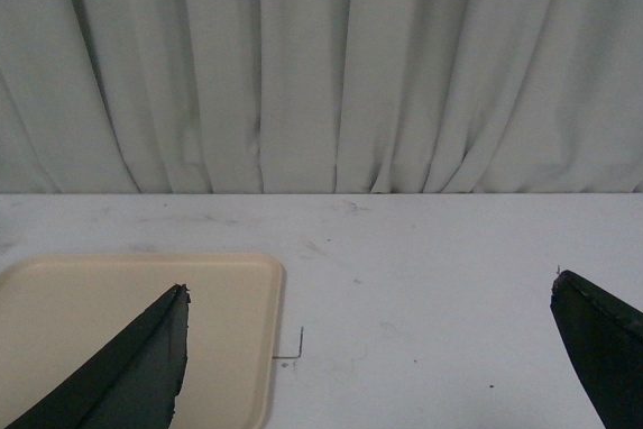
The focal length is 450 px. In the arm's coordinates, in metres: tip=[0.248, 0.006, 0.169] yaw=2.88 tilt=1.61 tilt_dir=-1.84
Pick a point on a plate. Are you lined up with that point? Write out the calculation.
Plate: pixel (102, 306)
Spot straight below the gripper: below the picture
Offset right in the picture ≈ -0.231 m
Offset up in the picture ≈ 0.266 m
Picture right, in the arm's axes = (cos(yaw), sin(yaw)) = (cos(2.88), sin(2.88)) = (-0.966, 0.259)
Picture up, in the arm's axes = (-sin(yaw), cos(yaw)) = (-0.259, -0.966)
Move = offset right * picture right + offset up * picture up = -0.231 * (-0.966, 0.259) + 0.266 * (-0.259, -0.966) = (0.154, -0.317) m
Target = tip + move = (0.248, 0.006) + (0.154, -0.317) = (0.402, -0.311) m
Length of the move = sqrt(0.154^2 + (-0.317)^2) = 0.352 m
Lined up (within 0.02 m)? 0.352 >= 0.02, so no
